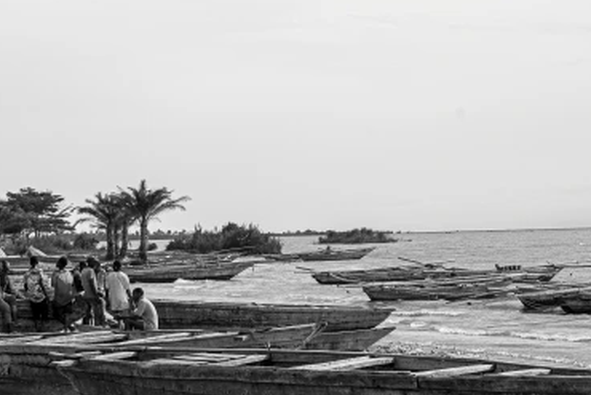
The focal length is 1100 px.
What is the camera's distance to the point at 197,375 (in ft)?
32.4

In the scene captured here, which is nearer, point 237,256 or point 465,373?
point 465,373

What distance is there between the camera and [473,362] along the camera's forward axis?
9960 mm

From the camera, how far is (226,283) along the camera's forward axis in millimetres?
53488

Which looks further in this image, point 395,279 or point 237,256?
point 237,256

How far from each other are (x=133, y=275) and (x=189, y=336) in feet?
125

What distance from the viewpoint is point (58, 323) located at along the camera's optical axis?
65.7ft

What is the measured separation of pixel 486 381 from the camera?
27.8 ft

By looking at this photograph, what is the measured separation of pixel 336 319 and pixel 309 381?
10188 millimetres

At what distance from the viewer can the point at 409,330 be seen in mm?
28202

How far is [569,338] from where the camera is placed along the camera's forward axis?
83.0 ft

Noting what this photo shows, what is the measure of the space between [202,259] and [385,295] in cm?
3024

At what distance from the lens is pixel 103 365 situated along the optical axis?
34.5ft

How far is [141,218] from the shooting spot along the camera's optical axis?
65.7 m

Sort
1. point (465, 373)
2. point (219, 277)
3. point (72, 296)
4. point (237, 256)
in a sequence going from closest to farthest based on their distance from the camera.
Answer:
1. point (465, 373)
2. point (72, 296)
3. point (219, 277)
4. point (237, 256)

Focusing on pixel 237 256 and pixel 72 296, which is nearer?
pixel 72 296

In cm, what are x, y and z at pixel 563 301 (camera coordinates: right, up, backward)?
(770, -299, -3148)

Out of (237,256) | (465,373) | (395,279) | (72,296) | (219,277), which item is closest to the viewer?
(465,373)

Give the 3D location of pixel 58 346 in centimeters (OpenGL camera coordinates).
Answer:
(-276, -173, -1281)

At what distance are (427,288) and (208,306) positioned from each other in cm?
1696

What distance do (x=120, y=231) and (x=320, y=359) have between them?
62748mm

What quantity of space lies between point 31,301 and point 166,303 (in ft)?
12.5

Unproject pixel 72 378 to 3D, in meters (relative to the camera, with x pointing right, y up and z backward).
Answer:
(-2.20, -1.78, -10.83)
